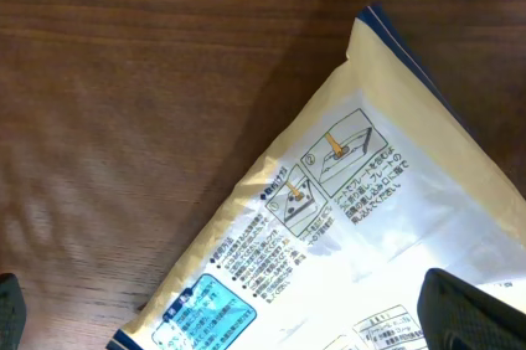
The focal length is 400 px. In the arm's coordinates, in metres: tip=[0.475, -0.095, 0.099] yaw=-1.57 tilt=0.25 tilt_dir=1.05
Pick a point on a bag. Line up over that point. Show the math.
Bag: pixel (374, 200)
Where the gripper would land: (264, 167)
Error right in the image ≈ 0.041 m
Error up in the image ≈ 0.003 m
Image right, in the arm's axes = (cos(yaw), sin(yaw)) = (cos(-1.57), sin(-1.57)) = (0.001, -1.000)
Image up, in the arm's axes = (-sin(yaw), cos(yaw)) = (1.000, 0.001)
Move = error right × image right + error up × image up = 0.041 × (0.001, -1.000) + 0.003 × (1.000, 0.001) = (0.003, -0.041) m
Goal = tip + move = (0.475, -0.095) + (0.003, -0.041) = (0.478, -0.136) m
Length of the move = √(0.003² + (-0.041)²) = 0.041 m
Lined up to begin with (within 0.02 m)? 0.041 ≥ 0.02, so no
